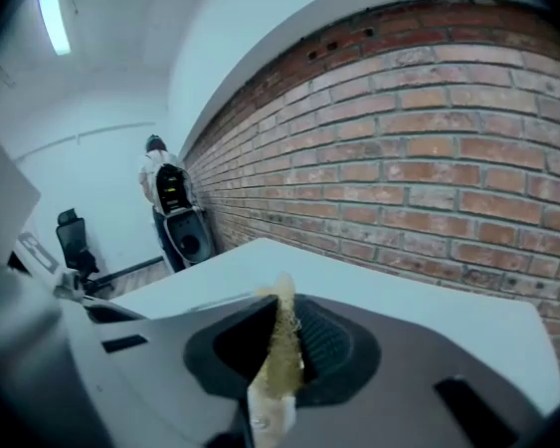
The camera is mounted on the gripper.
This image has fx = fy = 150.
- which one is more distant point (422,230) or point (224,101)
- Point (224,101).
- What's the range from the camera to point (316,285)? Roughly is fine. Spell it out.
- Twenty-nine centimetres.
- What's farther from the viewpoint: point (180,231) or point (335,173)?
- Point (180,231).
